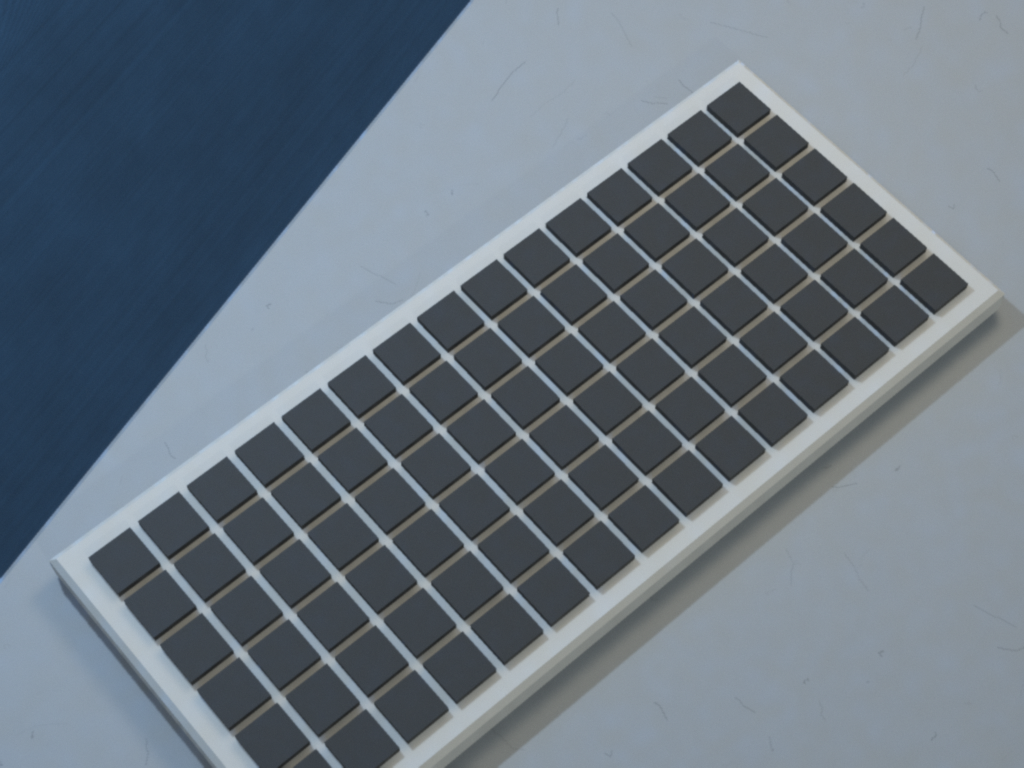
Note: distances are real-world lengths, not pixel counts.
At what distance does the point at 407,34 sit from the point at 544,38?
26.93 inches

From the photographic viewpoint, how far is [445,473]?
24.67 inches

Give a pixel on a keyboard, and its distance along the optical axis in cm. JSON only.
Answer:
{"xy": [526, 445], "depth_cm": 63.1}

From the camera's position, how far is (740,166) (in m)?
0.68

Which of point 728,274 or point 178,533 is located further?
point 728,274

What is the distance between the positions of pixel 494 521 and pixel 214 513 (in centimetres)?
8.9

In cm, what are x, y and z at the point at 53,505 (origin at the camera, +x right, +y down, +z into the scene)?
(-29.6, 7.8, 126.6)

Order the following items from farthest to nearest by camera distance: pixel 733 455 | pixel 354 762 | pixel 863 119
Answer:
pixel 863 119, pixel 733 455, pixel 354 762

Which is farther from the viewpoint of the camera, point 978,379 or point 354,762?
point 978,379

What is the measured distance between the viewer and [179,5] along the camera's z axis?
1.09 m

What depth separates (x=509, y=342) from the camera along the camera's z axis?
65.3 cm

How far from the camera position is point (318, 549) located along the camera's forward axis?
0.62 meters

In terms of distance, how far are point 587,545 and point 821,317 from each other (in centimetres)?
11.5

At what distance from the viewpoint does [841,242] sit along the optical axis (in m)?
0.67

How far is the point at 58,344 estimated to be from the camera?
1.17 m

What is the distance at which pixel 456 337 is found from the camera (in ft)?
2.13

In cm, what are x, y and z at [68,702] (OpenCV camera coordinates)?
(-13.8, 9.9, 60.8)

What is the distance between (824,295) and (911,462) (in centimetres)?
6.3
